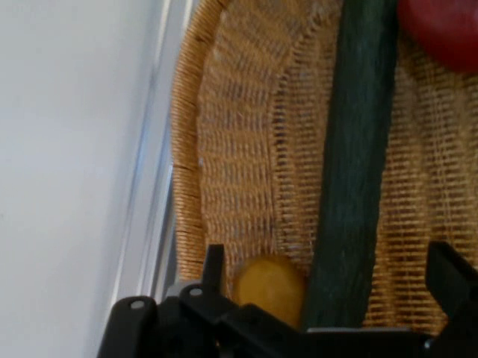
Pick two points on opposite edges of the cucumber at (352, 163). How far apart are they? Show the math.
True span ~ 3.6 cm
Edges: (324, 160), (383, 168)
Apparent span = sqrt((383 - 324)**2 + (168 - 160)**2) = 60 px
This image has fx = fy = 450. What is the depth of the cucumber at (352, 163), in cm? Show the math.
Distance = focal length * true span / apparent span = 450 * 3.6 / 60 = 27.0 cm
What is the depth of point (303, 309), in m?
0.275
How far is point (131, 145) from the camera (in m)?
0.486
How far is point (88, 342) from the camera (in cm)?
47.0
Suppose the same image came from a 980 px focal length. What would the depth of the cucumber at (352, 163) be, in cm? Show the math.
Distance = focal length * true span / apparent span = 980 * 3.6 / 60 = 58.8 cm
